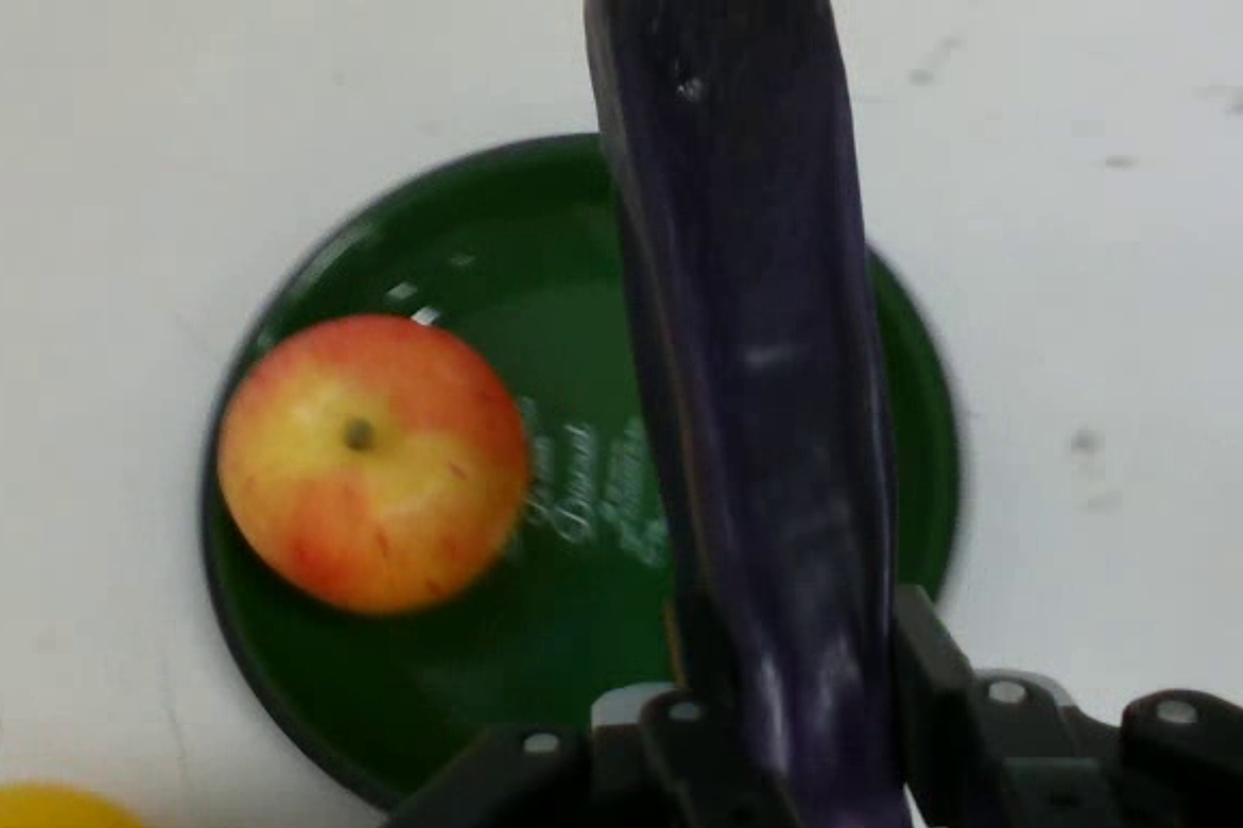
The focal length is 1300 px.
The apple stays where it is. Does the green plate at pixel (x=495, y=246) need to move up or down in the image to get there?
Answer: Down
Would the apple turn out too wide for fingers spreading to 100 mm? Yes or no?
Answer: No
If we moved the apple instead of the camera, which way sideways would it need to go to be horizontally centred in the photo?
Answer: Right
